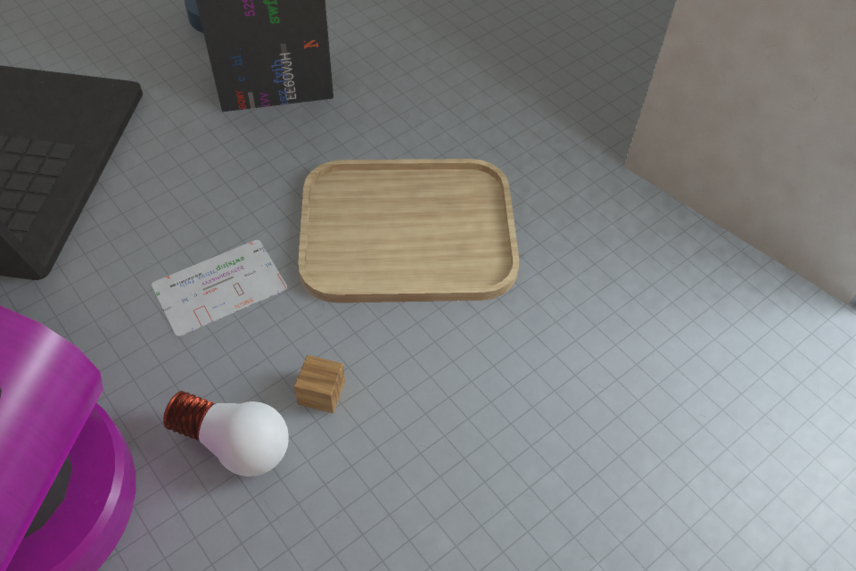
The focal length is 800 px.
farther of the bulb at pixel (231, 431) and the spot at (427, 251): the spot at (427, 251)
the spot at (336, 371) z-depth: 52.5 centimetres
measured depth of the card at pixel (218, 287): 59.1 centimetres
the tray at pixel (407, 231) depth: 62.5 centimetres
